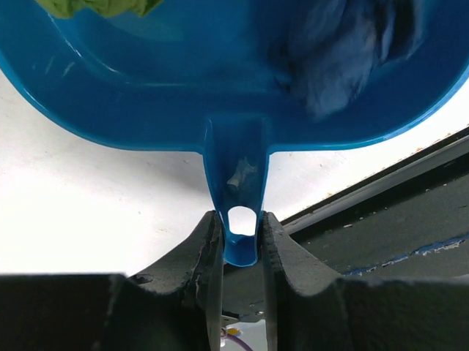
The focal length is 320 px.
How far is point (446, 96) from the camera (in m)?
0.083
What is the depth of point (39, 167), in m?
0.141
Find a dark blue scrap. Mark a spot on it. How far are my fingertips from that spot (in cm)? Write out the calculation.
Where the fingertips would meet: at (248, 223), depth ≈ 14.9 cm
Dark blue scrap: at (349, 36), depth ≈ 8.6 cm
Ahead = object depth − fingertip depth = 8.6 − 14.9 = -6.3 cm
Right of the fingertips ≈ 2.8 cm
Down from the fingertips ≈ -5.9 cm
Straight-line distance = √(ahead² + right² + down²) = √((-6.3)² + 2.8² + (-5.9)²) = 9.1 cm
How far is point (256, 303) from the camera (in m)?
0.306
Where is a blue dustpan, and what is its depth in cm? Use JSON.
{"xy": [155, 82], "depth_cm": 10.7}
